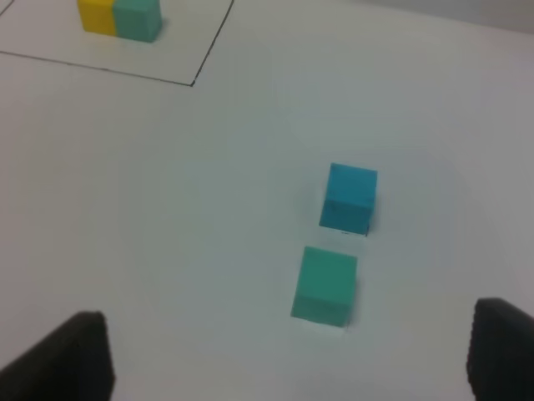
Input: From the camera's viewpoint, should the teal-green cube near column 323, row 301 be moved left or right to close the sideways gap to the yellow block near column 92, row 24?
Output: left
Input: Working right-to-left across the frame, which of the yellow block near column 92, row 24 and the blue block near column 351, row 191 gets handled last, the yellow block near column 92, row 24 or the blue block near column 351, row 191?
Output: the yellow block
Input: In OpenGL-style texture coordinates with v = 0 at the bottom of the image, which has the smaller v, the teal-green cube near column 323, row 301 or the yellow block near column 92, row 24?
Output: the teal-green cube
